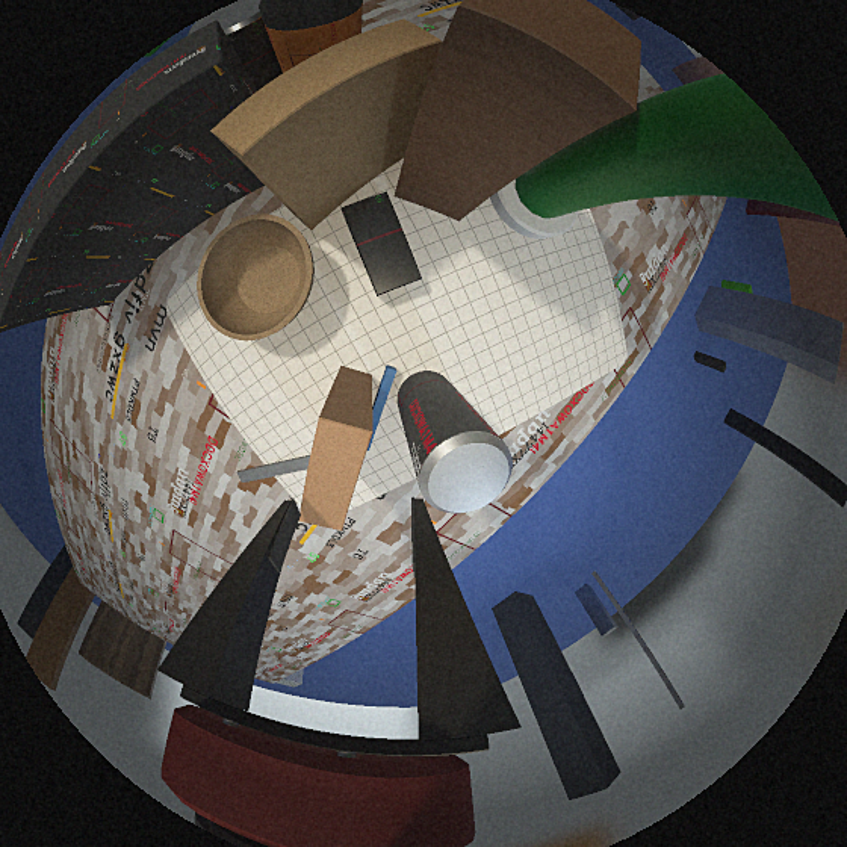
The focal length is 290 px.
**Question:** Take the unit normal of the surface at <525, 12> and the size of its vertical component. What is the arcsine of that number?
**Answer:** 90 deg

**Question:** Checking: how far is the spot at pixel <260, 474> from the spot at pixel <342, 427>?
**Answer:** 188 mm

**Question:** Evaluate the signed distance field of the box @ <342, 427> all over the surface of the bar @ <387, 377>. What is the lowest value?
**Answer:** 10 mm

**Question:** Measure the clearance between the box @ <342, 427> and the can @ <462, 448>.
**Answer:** 27 mm

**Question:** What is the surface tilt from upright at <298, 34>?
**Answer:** 0 deg

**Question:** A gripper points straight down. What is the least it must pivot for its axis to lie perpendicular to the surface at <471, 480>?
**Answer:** 0 deg

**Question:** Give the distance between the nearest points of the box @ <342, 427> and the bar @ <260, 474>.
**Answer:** 12 mm

